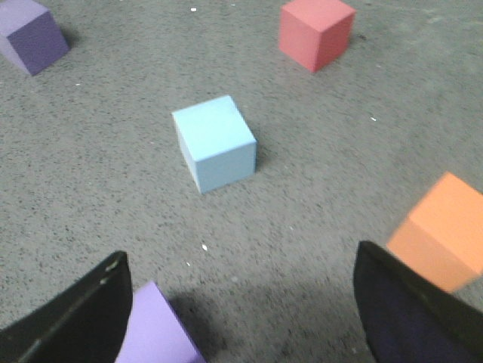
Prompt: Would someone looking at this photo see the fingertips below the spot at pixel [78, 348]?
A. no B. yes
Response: A

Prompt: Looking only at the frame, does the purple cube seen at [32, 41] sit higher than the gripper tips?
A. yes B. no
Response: A

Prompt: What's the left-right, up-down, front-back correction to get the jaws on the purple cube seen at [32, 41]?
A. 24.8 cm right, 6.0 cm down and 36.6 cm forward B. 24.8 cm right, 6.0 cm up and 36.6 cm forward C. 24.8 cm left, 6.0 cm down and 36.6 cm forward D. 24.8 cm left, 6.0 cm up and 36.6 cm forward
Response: D

